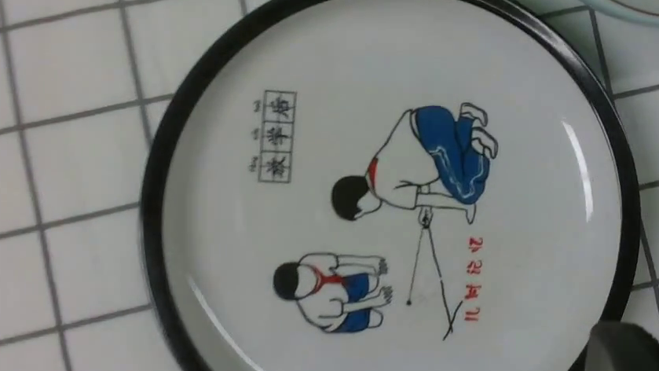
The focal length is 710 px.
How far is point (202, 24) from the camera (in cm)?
28.2
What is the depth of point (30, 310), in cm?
27.5
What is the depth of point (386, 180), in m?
0.280
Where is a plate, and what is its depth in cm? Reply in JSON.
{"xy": [389, 198], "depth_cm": 28.0}
